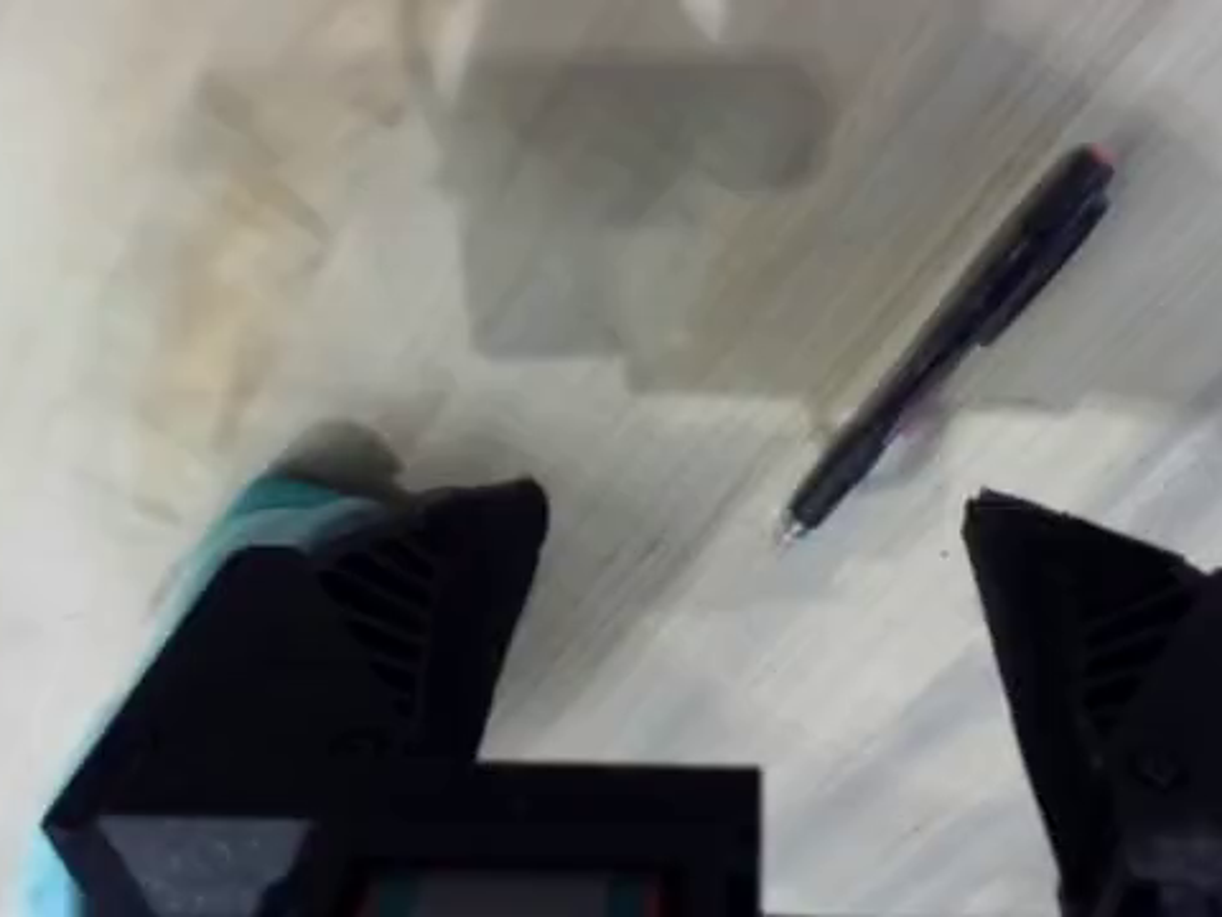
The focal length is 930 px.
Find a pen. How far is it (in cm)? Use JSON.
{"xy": [1055, 217], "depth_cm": 23.2}
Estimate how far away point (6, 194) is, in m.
0.25
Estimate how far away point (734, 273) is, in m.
0.25
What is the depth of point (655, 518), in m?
0.29
